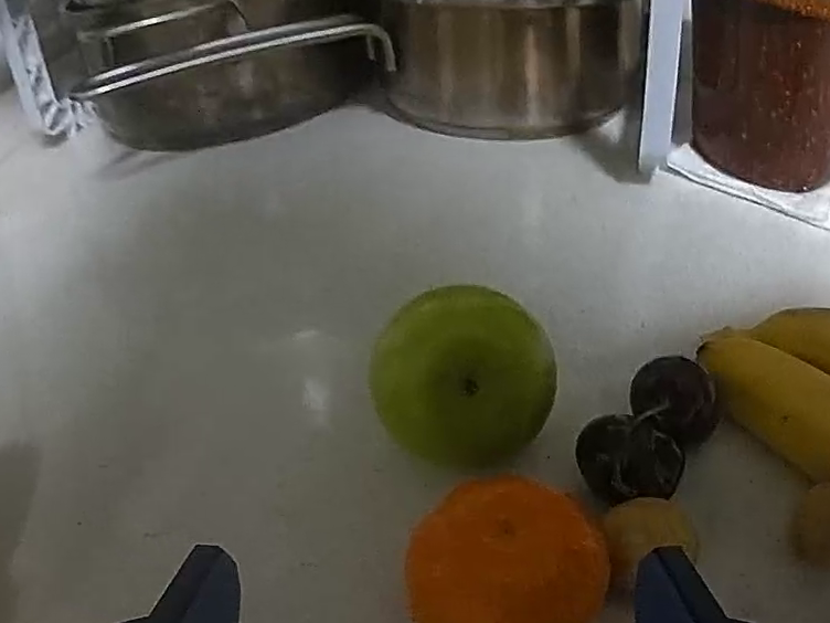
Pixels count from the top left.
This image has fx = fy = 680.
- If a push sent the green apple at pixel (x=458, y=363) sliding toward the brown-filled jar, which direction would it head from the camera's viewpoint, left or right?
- right
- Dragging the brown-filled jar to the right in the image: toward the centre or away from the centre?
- away from the centre
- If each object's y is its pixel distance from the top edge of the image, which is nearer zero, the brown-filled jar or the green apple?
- the brown-filled jar
